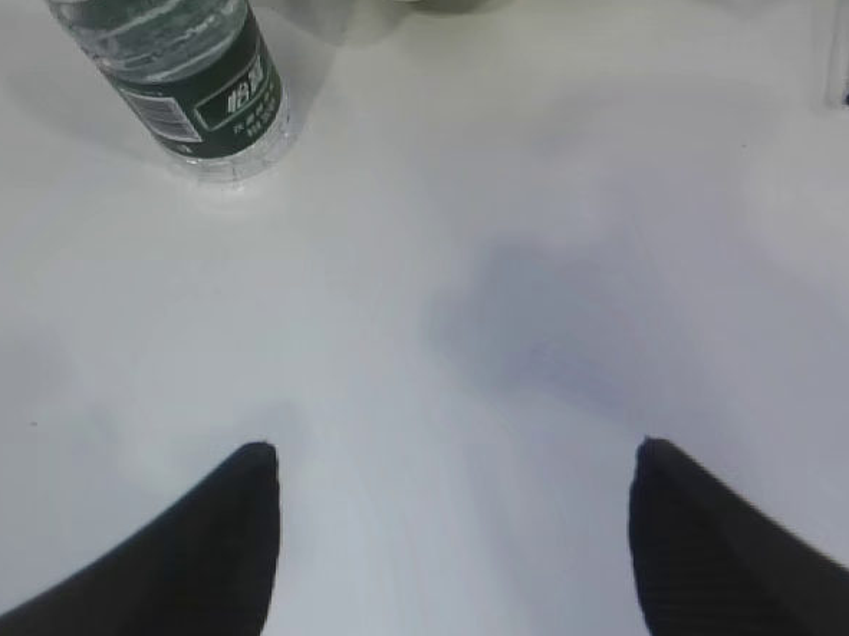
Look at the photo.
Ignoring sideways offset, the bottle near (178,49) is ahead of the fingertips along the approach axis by 144 mm.
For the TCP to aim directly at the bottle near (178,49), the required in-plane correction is 88 mm left and 67 mm up.
